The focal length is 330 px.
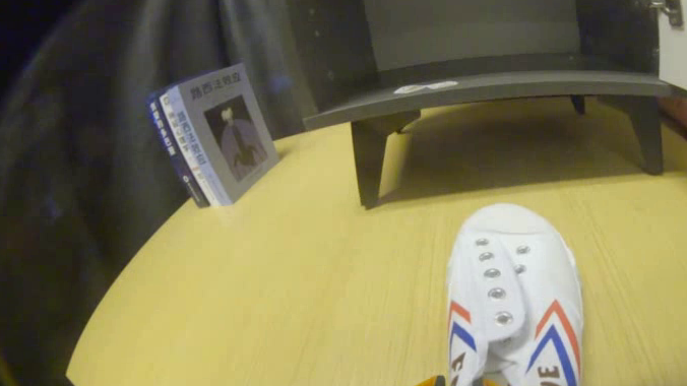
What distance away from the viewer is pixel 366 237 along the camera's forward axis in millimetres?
328

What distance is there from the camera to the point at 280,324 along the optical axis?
0.263 meters

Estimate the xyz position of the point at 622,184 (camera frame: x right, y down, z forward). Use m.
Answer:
(0.280, -0.025, 0.257)

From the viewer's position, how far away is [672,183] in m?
0.229

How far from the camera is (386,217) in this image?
0.344m

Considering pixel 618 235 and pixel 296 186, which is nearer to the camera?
pixel 618 235

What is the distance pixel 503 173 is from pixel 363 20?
354 mm

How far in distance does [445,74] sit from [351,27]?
16.8 centimetres

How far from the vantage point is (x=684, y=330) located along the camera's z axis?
4.17 inches

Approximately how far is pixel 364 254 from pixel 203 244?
0.288 metres

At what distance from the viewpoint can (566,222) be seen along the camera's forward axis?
0.240 m

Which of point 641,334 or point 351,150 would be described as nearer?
point 641,334

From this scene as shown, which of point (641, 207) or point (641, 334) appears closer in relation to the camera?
point (641, 334)

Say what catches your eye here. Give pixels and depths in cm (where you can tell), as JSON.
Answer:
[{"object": "wooden tabletop", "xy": [269, 312], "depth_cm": 28.3}, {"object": "grey shoe cabinet", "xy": [473, 17], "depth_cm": 44.4}, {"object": "metal hinge", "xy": [664, 2]}, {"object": "white canvas shoe", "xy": [515, 302]}]

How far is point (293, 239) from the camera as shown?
0.380 metres

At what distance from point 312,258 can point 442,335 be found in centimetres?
16.9

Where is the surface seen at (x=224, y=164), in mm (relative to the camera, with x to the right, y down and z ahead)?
(-210, -64, 551)

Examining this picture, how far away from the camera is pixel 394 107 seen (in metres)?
0.280
